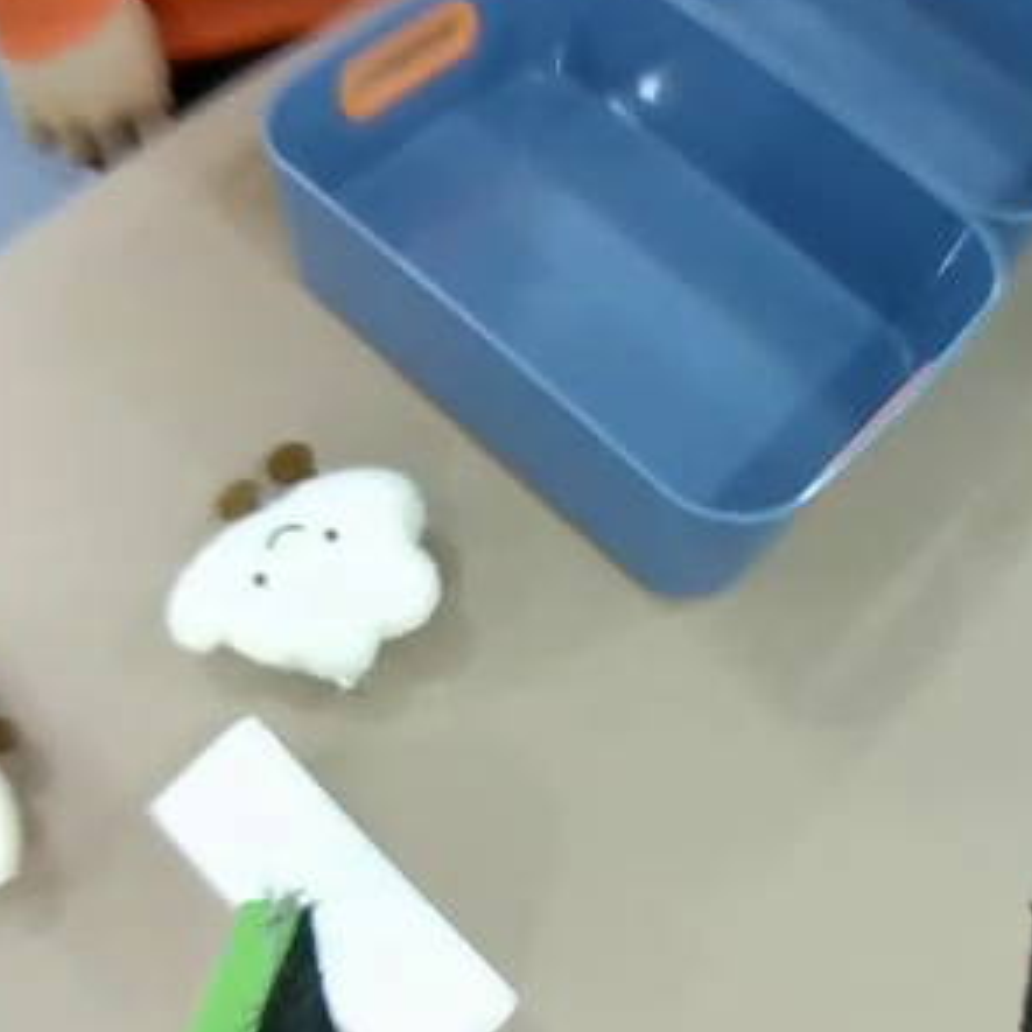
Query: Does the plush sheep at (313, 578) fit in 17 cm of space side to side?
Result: Yes
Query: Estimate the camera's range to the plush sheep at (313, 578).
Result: 456 mm, roughly.
